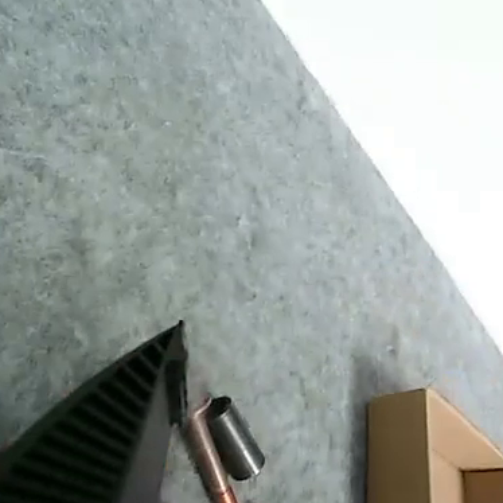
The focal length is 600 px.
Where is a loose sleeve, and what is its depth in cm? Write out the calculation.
Pixel: (234, 437)
Edges: (212, 400), (252, 478)
Apparent size = sqrt((252 - 212)^2 + (478 - 400)^2) = 88 px
Physical size: about 3.7 cm
Depth = focal length * physical size / apparent size = 600 * 3.7 / 88 = 25.2 cm
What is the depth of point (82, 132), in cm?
26.0
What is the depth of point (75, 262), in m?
0.24
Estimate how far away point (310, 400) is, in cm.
33.5
